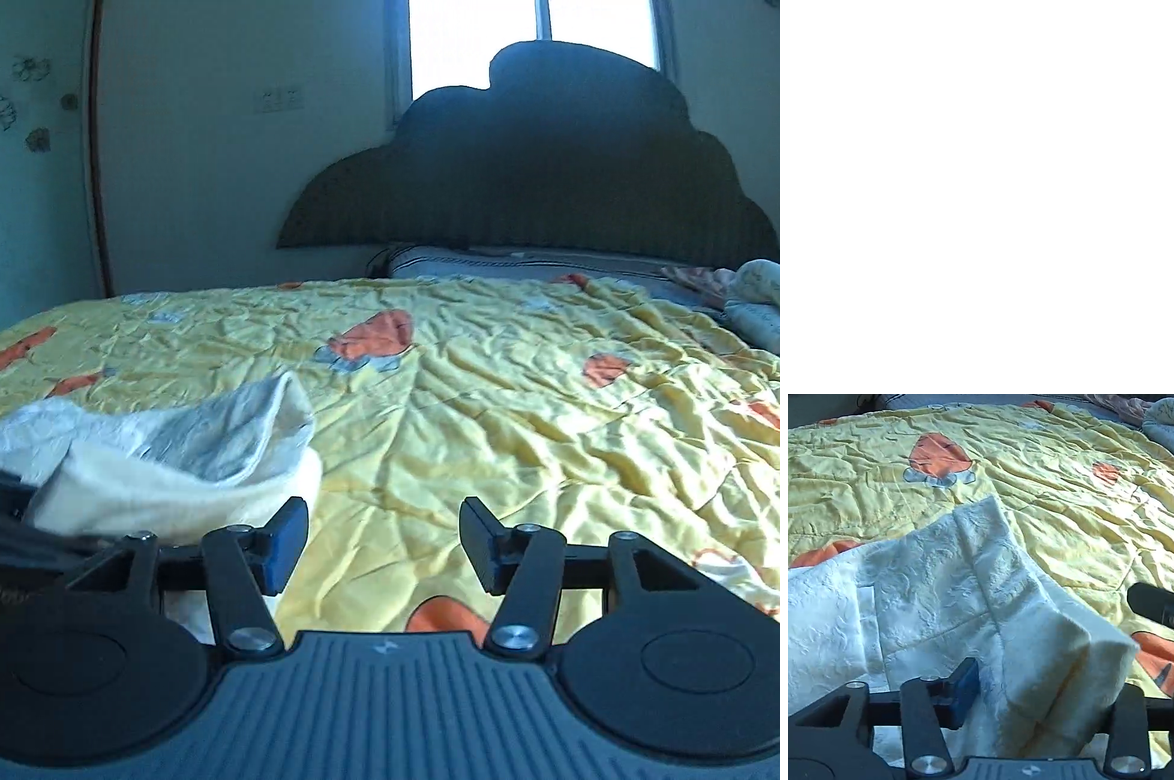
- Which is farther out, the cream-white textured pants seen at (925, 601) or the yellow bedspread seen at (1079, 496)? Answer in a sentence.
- The yellow bedspread lies farther out.
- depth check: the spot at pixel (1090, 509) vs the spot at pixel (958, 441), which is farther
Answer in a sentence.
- The farther one is the spot at pixel (958, 441).
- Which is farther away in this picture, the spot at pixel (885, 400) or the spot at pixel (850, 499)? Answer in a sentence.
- The spot at pixel (885, 400) is farther.
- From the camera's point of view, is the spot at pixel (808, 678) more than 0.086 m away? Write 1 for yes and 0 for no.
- 1
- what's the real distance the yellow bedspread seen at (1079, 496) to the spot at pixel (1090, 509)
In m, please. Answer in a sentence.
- It's about 0.037 m.
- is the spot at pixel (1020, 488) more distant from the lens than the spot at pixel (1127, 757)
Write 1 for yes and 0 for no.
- 1
